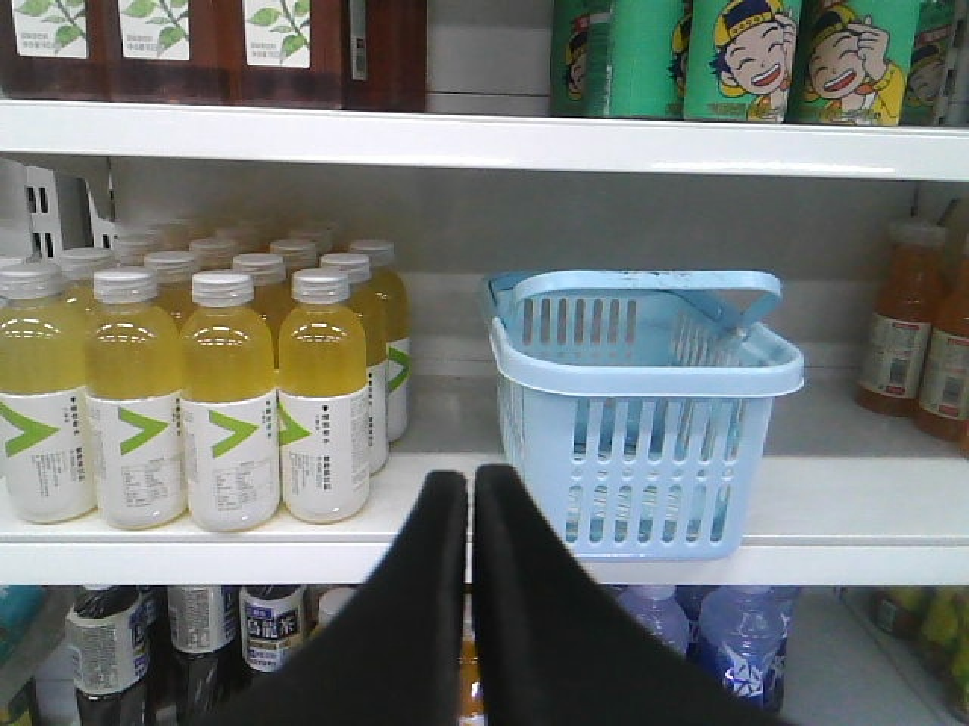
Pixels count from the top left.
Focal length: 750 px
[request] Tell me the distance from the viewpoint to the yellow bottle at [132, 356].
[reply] The yellow bottle at [132, 356] sits 50.7 centimeters from the camera.
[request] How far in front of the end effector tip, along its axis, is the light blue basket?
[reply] To be level with the light blue basket, the gripper must still advance 30.6 centimeters.
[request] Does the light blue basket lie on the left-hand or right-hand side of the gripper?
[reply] Compared with the jaws, the light blue basket is off to the right.
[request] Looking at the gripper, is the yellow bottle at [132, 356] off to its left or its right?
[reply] Relative to the gripper, the yellow bottle at [132, 356] is on the left.
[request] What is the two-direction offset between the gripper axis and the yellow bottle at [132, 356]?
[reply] To line the gripper up with the yellow bottle at [132, 356] in its own frame, it should move 21.9 centimeters left and 13.0 centimeters down.
